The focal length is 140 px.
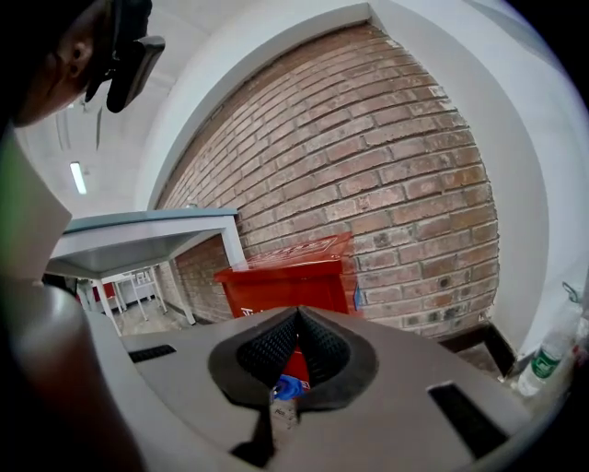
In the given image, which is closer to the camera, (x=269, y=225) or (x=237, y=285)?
(x=237, y=285)

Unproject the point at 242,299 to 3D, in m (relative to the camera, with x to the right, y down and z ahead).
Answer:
(-0.134, 0.159, 0.317)

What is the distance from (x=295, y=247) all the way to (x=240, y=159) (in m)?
0.497

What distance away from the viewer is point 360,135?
349 mm

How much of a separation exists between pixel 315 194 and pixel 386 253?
0.285 m

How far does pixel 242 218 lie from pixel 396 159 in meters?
0.614

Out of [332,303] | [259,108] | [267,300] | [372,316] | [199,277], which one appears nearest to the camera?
[332,303]

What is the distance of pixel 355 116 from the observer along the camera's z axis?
0.343 meters

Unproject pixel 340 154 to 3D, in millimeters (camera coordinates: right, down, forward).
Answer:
(138, -251, 385)

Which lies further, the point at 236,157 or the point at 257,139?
the point at 236,157

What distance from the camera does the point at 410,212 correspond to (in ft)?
1.049

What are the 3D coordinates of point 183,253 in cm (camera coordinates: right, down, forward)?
(-97.0, 15.9, 100.0)

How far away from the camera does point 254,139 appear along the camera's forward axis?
522mm

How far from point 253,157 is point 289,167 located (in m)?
0.196

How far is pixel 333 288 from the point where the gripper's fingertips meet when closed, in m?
0.122

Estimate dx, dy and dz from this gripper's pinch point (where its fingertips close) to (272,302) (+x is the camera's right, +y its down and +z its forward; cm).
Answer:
(-4.1, 8.6, 16.2)

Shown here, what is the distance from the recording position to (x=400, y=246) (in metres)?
0.342

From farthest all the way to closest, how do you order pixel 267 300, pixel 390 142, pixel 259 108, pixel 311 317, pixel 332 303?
pixel 259 108 → pixel 390 142 → pixel 267 300 → pixel 332 303 → pixel 311 317

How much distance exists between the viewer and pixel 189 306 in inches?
46.98

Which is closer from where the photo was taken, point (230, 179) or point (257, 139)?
point (257, 139)

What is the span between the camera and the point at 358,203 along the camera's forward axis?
0.383 metres

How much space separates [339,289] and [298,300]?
7.8 centimetres

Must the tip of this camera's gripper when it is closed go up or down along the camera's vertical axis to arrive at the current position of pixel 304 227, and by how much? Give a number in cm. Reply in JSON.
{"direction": "up", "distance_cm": 8.1}

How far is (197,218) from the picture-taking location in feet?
1.419

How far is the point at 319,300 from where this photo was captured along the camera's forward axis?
0.217m

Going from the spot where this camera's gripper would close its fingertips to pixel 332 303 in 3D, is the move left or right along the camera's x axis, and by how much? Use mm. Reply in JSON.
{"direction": "right", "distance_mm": 66}

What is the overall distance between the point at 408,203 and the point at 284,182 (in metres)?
0.401
